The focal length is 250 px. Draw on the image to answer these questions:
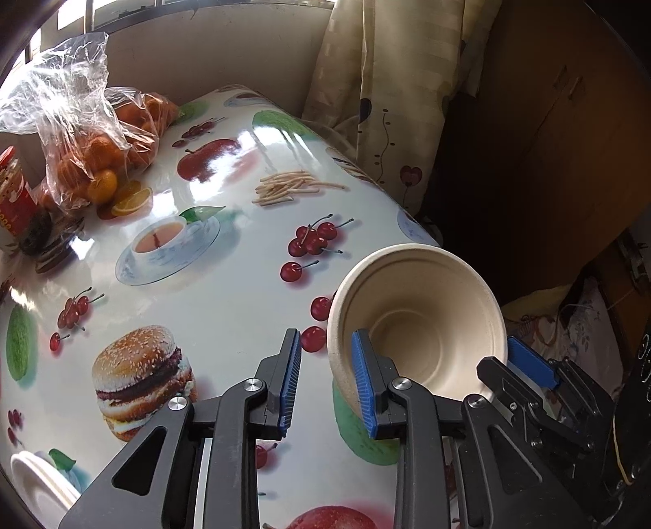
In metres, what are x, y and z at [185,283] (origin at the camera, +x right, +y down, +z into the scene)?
(-0.112, 0.008, 0.181)

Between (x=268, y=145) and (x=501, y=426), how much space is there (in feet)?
1.076

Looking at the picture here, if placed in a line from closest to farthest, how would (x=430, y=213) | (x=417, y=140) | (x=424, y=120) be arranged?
(x=424, y=120), (x=417, y=140), (x=430, y=213)

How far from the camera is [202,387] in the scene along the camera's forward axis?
147mm

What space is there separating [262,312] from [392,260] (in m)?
0.101

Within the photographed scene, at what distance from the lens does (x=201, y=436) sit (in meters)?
0.064

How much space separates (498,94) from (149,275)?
0.921m

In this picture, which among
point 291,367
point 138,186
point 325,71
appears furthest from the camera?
point 325,71

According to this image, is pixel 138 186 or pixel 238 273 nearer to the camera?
pixel 238 273

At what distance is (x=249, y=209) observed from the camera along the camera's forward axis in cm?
22.7

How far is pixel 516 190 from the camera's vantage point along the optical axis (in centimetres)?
57.5

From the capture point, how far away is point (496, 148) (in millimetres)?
568

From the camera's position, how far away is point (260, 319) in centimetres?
18.0

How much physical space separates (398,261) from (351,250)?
0.060 meters

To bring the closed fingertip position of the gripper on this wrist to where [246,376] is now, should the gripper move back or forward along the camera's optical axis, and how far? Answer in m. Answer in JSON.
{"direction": "forward", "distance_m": 0.027}

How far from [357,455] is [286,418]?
4.47 inches

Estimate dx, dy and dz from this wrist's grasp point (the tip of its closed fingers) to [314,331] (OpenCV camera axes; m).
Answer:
(-0.007, 0.009, 0.052)

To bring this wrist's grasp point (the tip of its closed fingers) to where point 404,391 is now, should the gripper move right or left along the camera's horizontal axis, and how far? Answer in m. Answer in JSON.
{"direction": "right", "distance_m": 0.027}

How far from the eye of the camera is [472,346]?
16.2 cm

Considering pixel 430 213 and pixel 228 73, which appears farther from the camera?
pixel 430 213

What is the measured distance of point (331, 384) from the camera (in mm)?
166

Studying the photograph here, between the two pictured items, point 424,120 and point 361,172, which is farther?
point 424,120

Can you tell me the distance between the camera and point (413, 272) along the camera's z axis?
0.575ft

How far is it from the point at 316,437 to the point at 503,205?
83.0 centimetres

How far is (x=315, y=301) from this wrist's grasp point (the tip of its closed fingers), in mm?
65

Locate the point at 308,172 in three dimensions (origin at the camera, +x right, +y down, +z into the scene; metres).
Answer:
(-0.017, -0.110, 0.259)

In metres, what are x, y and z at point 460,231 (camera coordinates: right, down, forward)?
(0.484, -0.148, 0.783)
